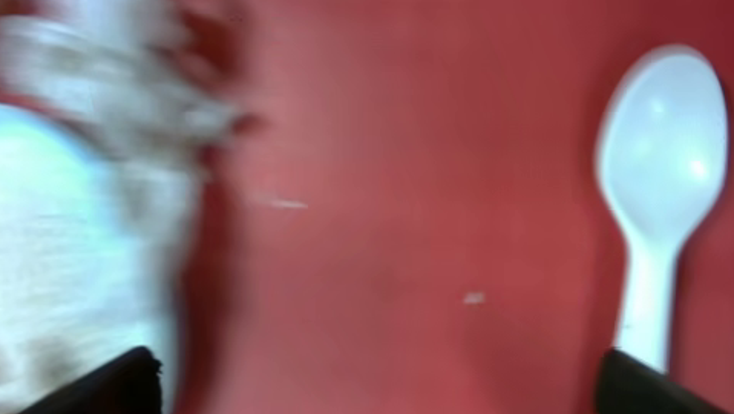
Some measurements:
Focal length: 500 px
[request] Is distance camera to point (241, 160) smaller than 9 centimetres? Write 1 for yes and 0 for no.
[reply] 0
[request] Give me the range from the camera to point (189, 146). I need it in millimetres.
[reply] Estimated at 183 millimetres.
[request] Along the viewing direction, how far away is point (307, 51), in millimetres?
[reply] Point (307, 51) sits about 177 millimetres away.
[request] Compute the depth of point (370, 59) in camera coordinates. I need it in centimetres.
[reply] Depth: 17.1 centimetres.
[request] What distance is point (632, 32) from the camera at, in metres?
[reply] Maybe 0.147 metres.
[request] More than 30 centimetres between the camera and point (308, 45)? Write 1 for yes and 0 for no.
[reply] 0
